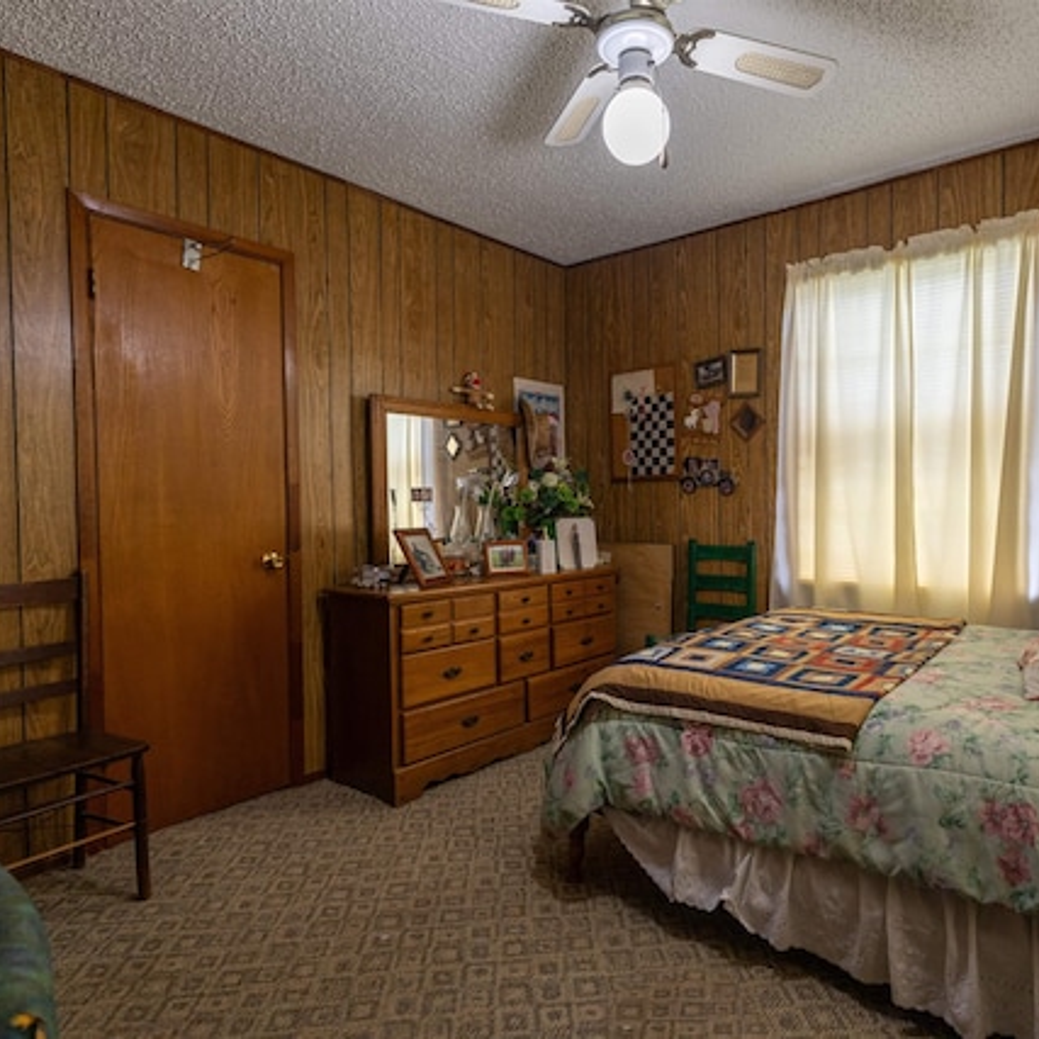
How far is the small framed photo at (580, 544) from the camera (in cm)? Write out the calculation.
Opposite edges: (574, 517), (574, 570)
True size ≈ 28.1 cm
Apparent size = 570 − 517 = 53 px
Focal length ≈ 720 px
Distance from the camera = focal length × true size / apparent size = 720 × 28.1 / 53 = 381.7 cm
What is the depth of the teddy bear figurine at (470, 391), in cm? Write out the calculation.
Opposite edges: (462, 374), (492, 411)
True size ≈ 24.5 cm
Apparent size = √((492 − 462)² + (411 − 374)²) = 48 px
Distance from the camera = focal length × true size / apparent size = 720 × 24.5 / 48 = 367.5 cm
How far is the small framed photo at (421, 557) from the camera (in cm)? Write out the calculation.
Opposite edges: (410, 528), (436, 585)
True size ≈ 28.1 cm
Apparent size = √((436 − 410)² + (585 − 528)²) = 63 px
Distance from the camera = focal length × true size / apparent size = 720 × 28.1 / 63 = 321.1 cm
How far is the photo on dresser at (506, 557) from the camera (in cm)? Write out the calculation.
Opposite edges: (483, 557), (528, 557)
True size ≈ 22.2 cm
Apparent size = 528 − 483 = 45 px
Distance from the camera = focal length × true size / apparent size = 720 × 22.2 / 45 = 355.2 cm
